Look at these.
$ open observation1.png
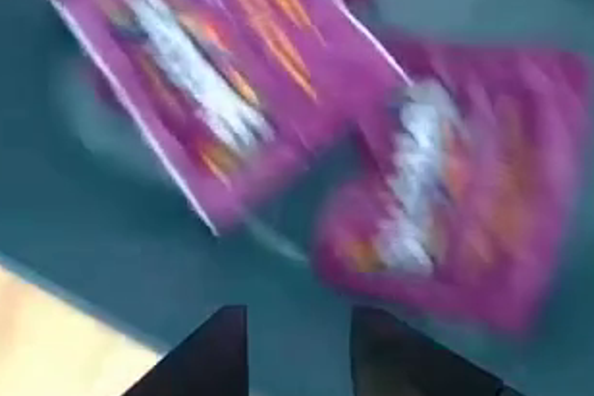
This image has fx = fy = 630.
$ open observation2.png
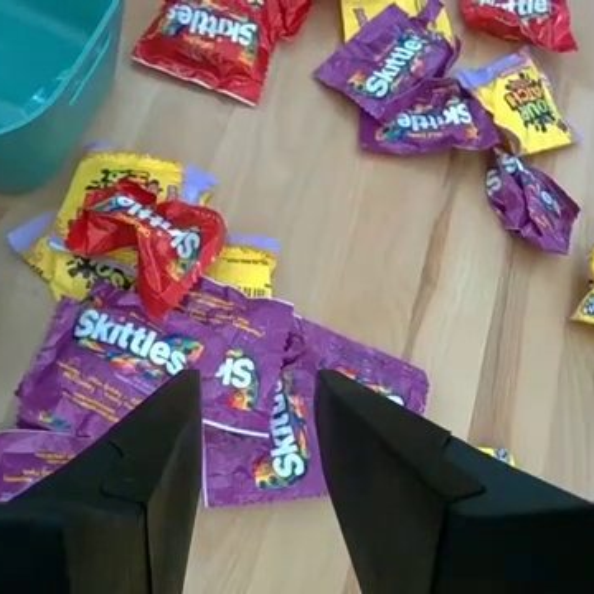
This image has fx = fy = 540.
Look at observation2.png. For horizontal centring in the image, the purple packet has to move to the left.
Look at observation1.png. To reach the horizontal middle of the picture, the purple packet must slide left.
